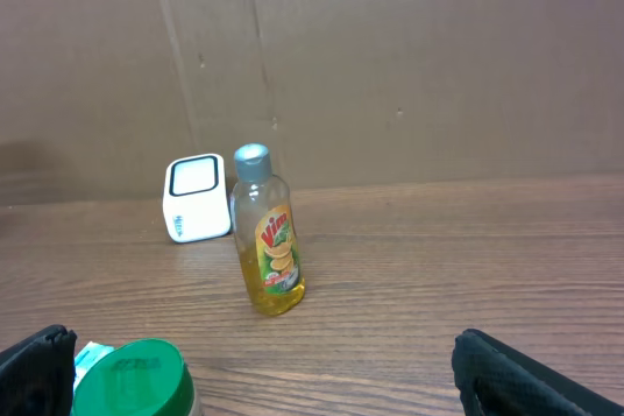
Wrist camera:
* **distance, fingertips to the yellow bottle @ (260, 197) (cm):** 24.0
